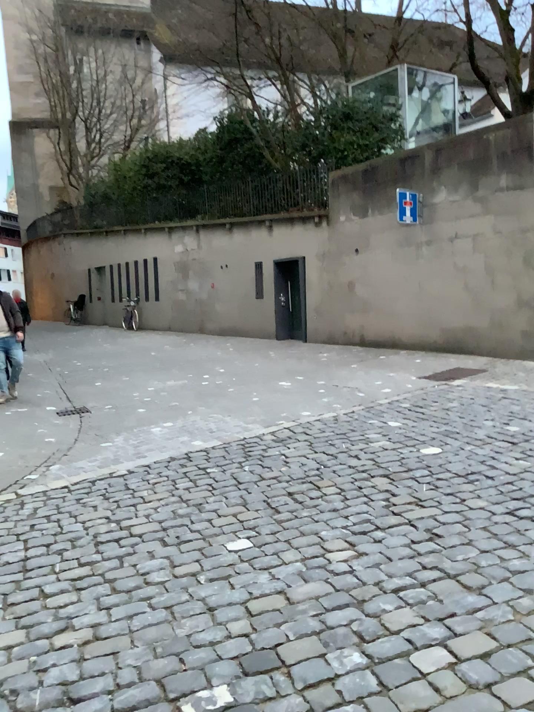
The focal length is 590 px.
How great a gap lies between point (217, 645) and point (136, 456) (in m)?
2.83

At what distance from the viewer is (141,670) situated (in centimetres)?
206

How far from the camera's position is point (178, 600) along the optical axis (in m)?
2.54

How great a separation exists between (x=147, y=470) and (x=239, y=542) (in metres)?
1.62

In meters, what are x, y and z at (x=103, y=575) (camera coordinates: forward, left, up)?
(2.85, 0.79, -1.10)

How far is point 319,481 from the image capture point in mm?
3996

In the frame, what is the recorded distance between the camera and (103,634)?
2.33 metres

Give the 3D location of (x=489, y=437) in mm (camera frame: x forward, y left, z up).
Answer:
(4652, -1765, -698)

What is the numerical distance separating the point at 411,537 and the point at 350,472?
1145 millimetres

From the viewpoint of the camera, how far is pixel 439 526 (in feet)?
10.1

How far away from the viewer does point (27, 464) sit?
488 centimetres

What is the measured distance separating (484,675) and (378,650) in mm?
348

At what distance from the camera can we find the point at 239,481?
4.14 meters

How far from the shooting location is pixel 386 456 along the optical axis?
439 cm

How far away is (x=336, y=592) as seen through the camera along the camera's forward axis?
97.4 inches

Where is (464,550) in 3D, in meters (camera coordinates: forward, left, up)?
(2.76, -0.93, -0.95)
